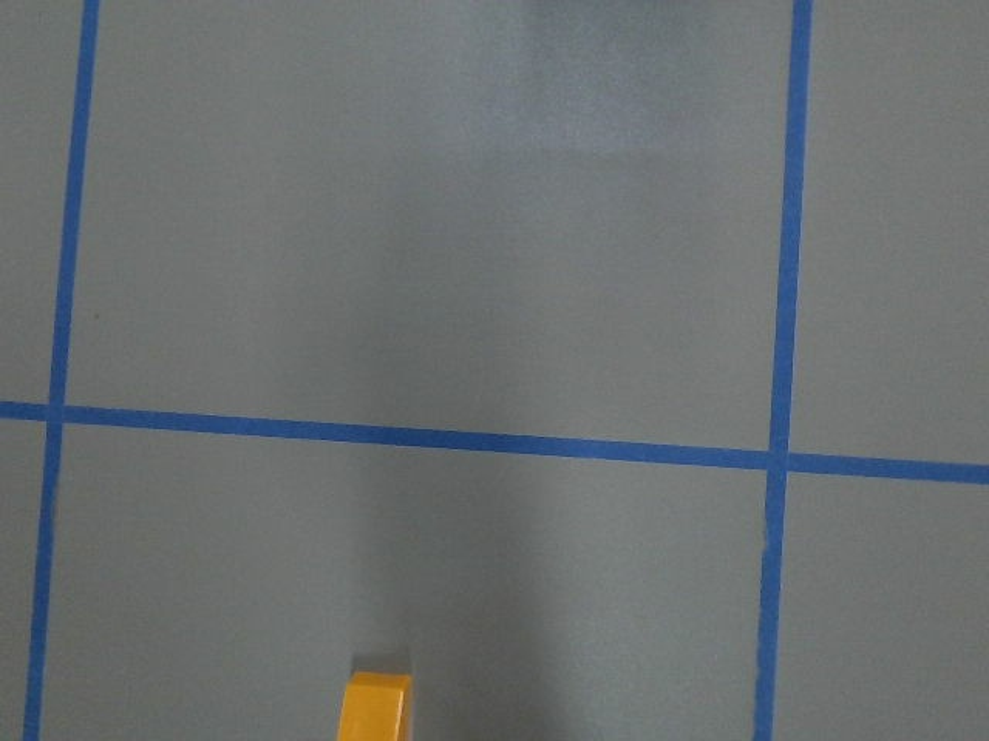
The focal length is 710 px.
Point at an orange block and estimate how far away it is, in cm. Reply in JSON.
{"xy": [376, 710], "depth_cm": 36.1}
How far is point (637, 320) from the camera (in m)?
0.380
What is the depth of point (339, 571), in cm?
39.1
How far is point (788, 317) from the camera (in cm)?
37.3
